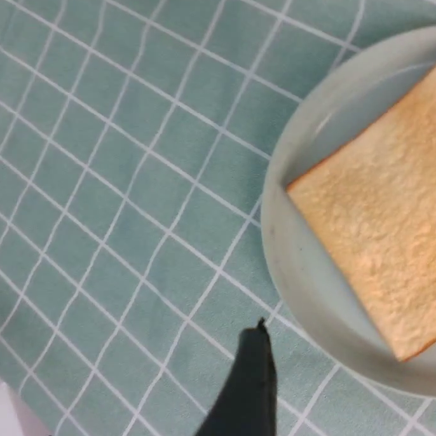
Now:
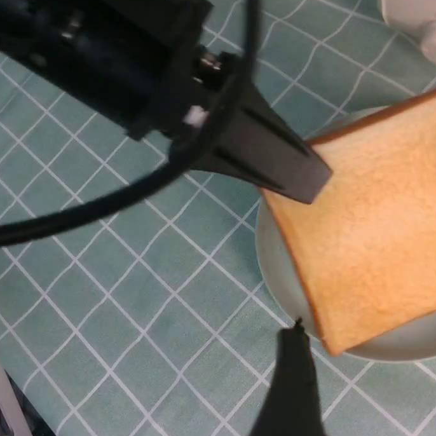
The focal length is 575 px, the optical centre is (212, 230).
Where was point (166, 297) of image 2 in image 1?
[179, 324]
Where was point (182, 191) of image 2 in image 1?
[173, 190]
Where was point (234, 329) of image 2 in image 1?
hidden
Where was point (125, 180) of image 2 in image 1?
[111, 184]
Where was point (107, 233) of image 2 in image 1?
[105, 252]
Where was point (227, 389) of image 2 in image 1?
hidden
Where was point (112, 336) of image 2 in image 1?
[132, 373]
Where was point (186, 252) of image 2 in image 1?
[192, 267]
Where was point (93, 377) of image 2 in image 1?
[120, 421]
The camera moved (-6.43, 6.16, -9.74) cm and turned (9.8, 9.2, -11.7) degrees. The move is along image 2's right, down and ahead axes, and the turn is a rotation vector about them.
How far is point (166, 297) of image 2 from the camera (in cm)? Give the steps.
Same point in image 1: (179, 324)
Lens distortion: small
With the camera's turn undone = (179, 324) rotated by (-9.8, -9.2, 11.7) degrees = (51, 413)
Disparity in y = 413 - 297 = 116 px
Pixels from centre = 413 - 230 = 183 px
Depth = (focal length * move down - pixels from centre * move ahead) / disparity = (575 * 6.16 - 183 * (-9.74)) / 116 = (3542 - (-1782.42)) / 116 = 5324.42 / 116 = 45.9 cm
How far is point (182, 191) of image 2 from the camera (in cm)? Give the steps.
Same point in image 1: (173, 190)
Lens distortion: small
With the camera's turn undone = (173, 190) rotated by (-9.8, -9.2, 11.7) degrees = (78, 271)
Disparity in x = 78 - 182 = -104 px
Pixels from centre = 78 - 212 = -134 px
Depth = (focal length * move right - pixels from centre * move ahead) / disparity = (575 * (-6.43) - (-134) * (-9.74)) / (-104) = (-3697.25 - 1305.16) / (-104) = -5002.41 / (-104) = 48.1 cm
